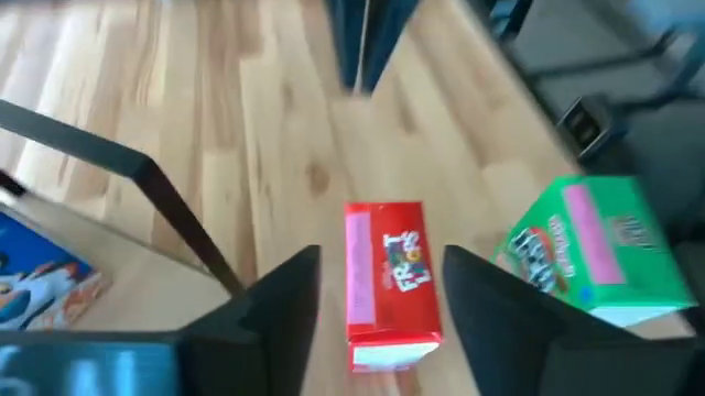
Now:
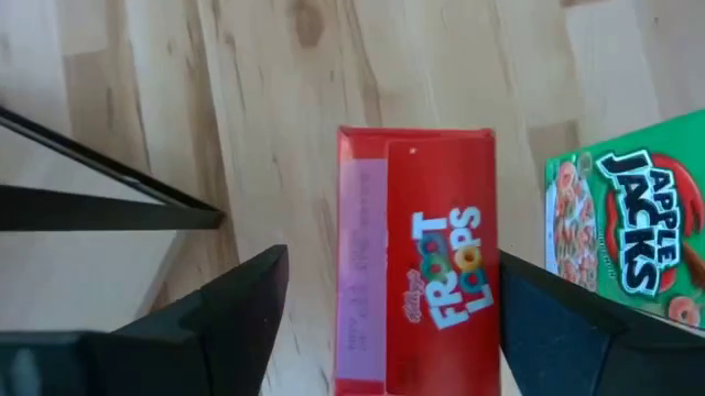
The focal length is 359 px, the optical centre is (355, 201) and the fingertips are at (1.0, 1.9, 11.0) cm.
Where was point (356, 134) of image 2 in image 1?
[354, 204]
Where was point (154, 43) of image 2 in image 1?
[217, 193]
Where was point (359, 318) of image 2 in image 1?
[359, 289]
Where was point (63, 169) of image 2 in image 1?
[152, 261]
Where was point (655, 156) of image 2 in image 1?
[531, 229]
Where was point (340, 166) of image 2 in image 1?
[347, 215]
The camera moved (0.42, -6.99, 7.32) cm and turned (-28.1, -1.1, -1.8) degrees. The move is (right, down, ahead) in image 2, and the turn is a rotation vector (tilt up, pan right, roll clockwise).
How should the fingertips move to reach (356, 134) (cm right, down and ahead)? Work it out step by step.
Match in image 1: (354, 204)
Lens distortion: small
Corrected for the turn = (354, 204) rotated by (28.1, 1.1, 1.8) degrees = (364, 13)
Parallax in y = 13 − 134 = -121 px
Pixels from centre = 13 − 201 = -188 px
Depth = (focal length × move down − pixels from centre × move ahead) ÷ parallax = (359 × (-6.99) − (-188) × 7.32) ÷ (-121) = (-2509.41 − (-1376.16)) ÷ (-121) = -1133.25 ÷ (-121) = 9.4 cm
Right of the camera = (x − centre x) × depth ÷ focal length = (356 − 355) × 9.4 ÷ 359 = 0.0 cm
Down from the camera = (y − centre y) × depth ÷ focal length = (134 − 201) × 9.4 ÷ 359 = -1.8 cm
Offset = (right, down, depth) − fingertips = (0.0, -1.8, 9.4) − (1.0, 1.9, 11.0) = (-1.0, -3.7, -1.6) cm
Between the fingers? no
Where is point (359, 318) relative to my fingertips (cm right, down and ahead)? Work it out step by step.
Match in image 1: (359, 289)
Lens distortion: small
Corrected for the turn = (359, 289) rotated by (28.1, 1.1, 1.8) degrees = (366, 110)
Parallax in y = 110 − 318 = -208 px
Pixels from centre = 110 − 201 = -91 px
Depth = (focal length × move down − pixels from centre × move ahead) ÷ parallax = (359 × (-6.99) − (-91) × 7.32) ÷ (-208) = (-2509.41 − (-666.12)) ÷ (-208) = -1843.29 ÷ (-208) = 8.9 cm
Right of the camera = (x − centre x) × depth ÷ focal length = (359 − 355) × 8.9 ÷ 359 = 0.1 cm
Down from the camera = (y − centre y) × depth ÷ focal length = (318 − 201) × 8.9 ÷ 359 = 2.9 cm
Offset = (right, down, depth) − fingertips = (0.1, 2.9, 8.9) − (1.0, 1.9, 11.0) = (-0.9, 1.0, -2.1) cm
Between the fingers? yes
